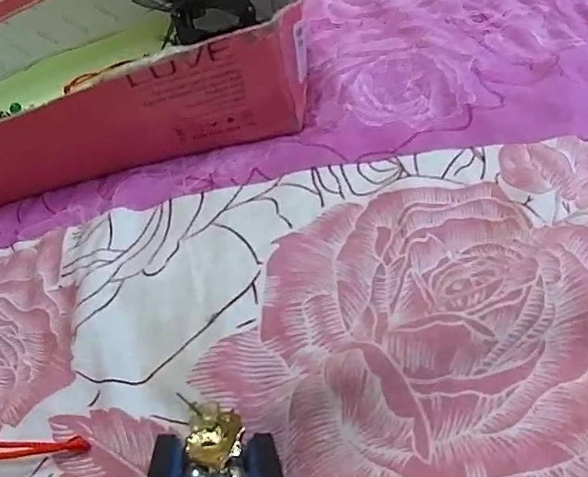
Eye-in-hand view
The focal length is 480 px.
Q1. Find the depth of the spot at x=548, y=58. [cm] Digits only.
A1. 22.3

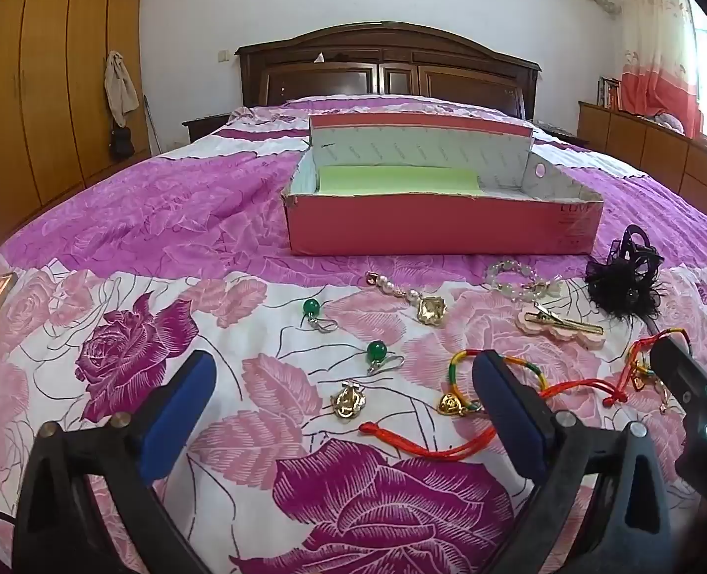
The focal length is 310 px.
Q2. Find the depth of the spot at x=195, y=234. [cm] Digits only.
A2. 24.5

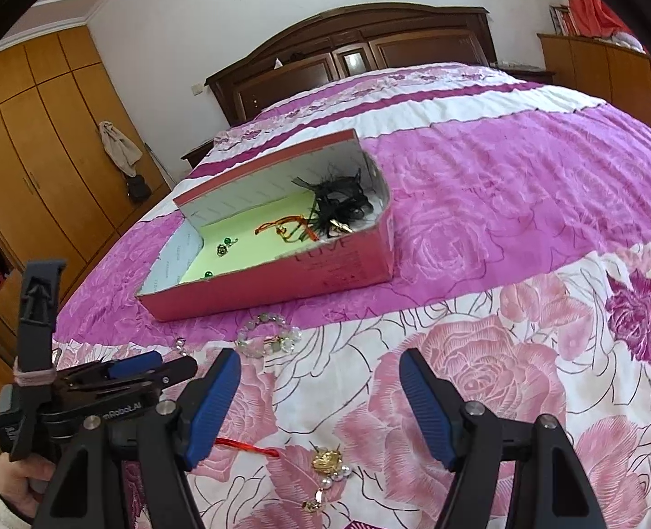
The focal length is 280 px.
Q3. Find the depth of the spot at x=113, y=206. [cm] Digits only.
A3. 165.5

